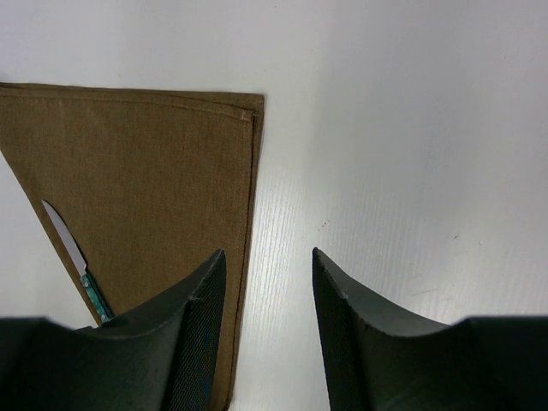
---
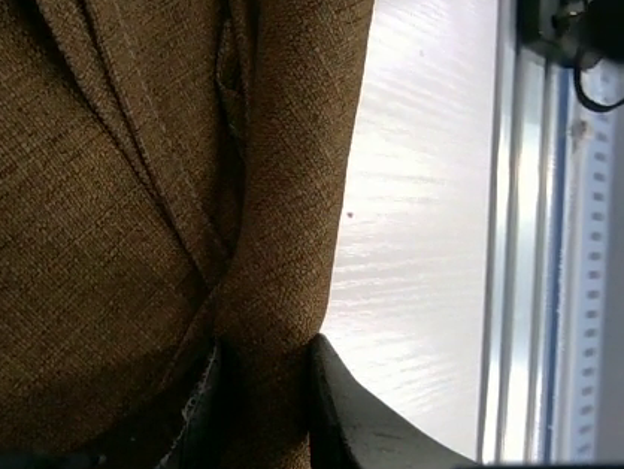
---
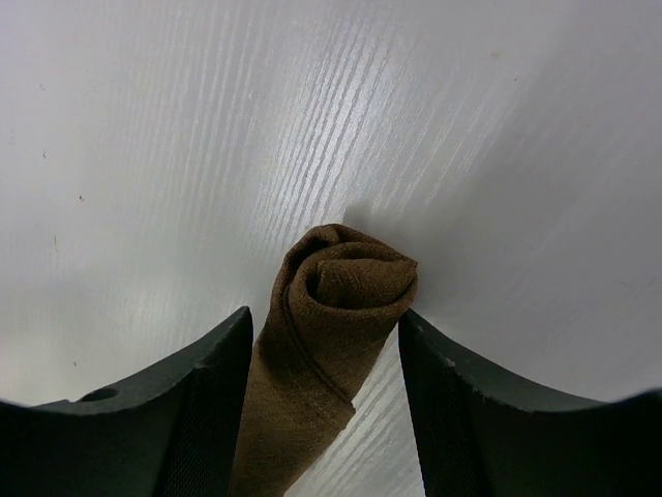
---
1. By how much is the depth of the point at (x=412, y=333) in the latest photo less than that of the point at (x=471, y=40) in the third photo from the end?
12.0 cm
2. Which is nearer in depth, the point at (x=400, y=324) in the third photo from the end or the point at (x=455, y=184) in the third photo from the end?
The point at (x=400, y=324) in the third photo from the end
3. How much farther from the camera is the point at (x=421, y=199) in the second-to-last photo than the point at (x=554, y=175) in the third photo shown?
10.6 cm
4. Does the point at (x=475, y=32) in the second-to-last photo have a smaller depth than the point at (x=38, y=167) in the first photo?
Yep
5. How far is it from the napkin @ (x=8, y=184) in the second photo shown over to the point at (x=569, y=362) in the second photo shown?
About 29.5 cm
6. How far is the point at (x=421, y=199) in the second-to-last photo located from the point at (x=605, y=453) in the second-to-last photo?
About 24.9 cm
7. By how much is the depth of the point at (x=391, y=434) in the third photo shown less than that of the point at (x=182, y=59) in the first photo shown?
15.1 cm
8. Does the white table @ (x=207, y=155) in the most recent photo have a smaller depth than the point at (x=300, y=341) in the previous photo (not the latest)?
Nope
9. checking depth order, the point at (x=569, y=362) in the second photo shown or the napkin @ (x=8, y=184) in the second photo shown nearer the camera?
The napkin @ (x=8, y=184) in the second photo shown
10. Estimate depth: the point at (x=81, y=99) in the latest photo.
About 17.8 cm
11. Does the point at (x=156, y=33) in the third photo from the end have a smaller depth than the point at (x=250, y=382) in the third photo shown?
Nope
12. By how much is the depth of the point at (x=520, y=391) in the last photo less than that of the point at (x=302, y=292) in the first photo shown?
24.1 cm
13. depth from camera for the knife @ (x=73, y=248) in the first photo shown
About 42.3 cm
